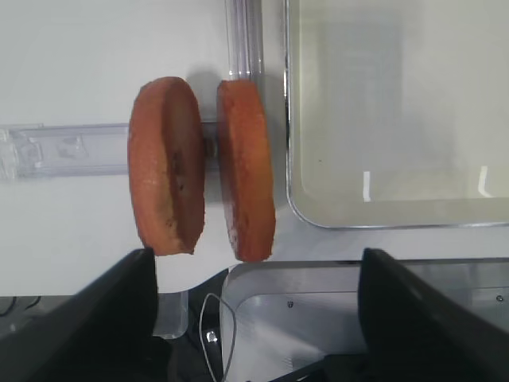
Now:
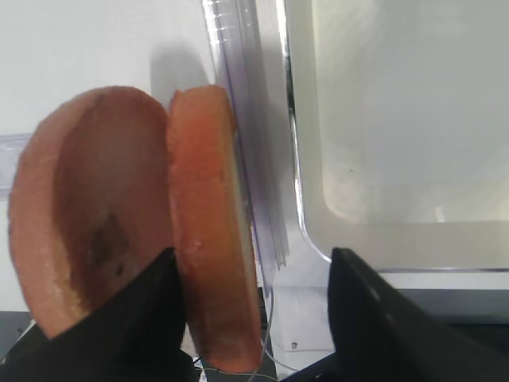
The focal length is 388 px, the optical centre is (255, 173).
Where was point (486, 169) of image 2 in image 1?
[404, 161]
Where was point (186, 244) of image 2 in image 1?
[243, 148]
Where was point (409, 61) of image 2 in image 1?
[356, 87]
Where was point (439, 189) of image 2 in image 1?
[376, 176]
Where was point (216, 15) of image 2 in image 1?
[237, 49]
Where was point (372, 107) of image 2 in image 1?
[333, 116]
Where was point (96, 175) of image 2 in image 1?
[175, 121]
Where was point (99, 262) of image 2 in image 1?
[175, 171]
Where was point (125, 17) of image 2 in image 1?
[174, 45]
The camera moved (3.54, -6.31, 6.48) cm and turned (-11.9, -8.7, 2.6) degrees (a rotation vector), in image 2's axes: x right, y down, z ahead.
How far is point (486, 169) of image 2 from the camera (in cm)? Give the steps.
Match in image 1: (404, 161)
Lens distortion: small
Corrected for the turn = (404, 161) rotated by (11.9, 8.7, -2.6) degrees = (480, 65)
Disparity in y = 65 - 169 = -104 px
Pixels from centre = 65 - 173 = -108 px
Depth = (focal length · move down - pixels from centre · move ahead) / disparity = (388 · (-6.31) - (-108) · 6.48) / (-104) = (-2448.28 - (-699.84)) / (-104) = -1748.44 / (-104) = 16.8 cm
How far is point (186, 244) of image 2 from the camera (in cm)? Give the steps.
Match in image 1: (243, 148)
Lens distortion: small
Corrected for the turn = (243, 148) rotated by (11.9, 8.7, -2.6) degrees = (300, 63)
Disparity in y = 63 - 244 = -181 px
Pixels from centre = 63 - 173 = -110 px
Depth = (focal length · move down - pixels from centre · move ahead) / disparity = (388 · (-6.31) - (-110) · 6.48) / (-181) = (-2448.28 - (-712.8)) / (-181) = -1735.48 / (-181) = 9.6 cm
